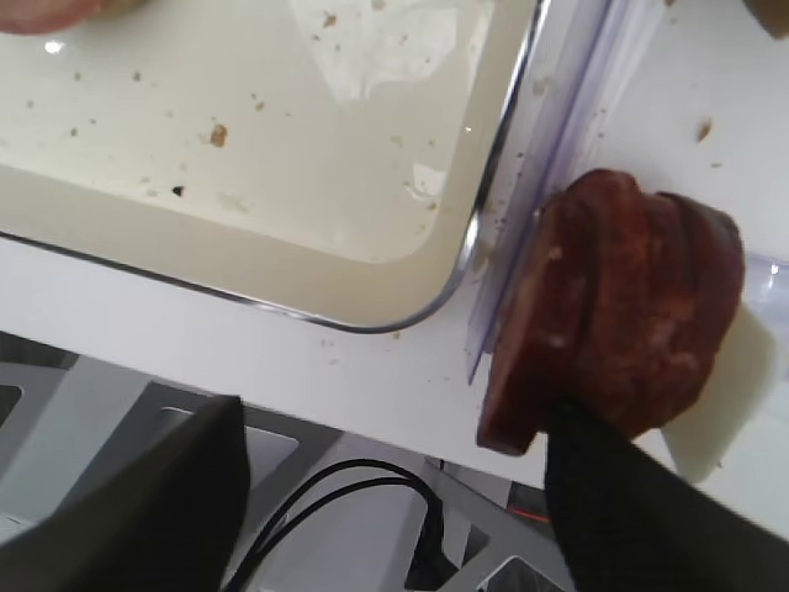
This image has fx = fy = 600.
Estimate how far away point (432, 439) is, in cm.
22.0
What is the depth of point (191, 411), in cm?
45.3
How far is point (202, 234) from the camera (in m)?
0.187
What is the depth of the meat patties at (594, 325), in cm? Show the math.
True size ≈ 4.3 cm
Edges: (513, 293), (710, 371)
Size in pixels = √((710 - 513)² + (371 - 293)²) = 212 px
Depth = focal length · true size / size in pixels = 600 · 4.3 / 212 = 12.2 cm
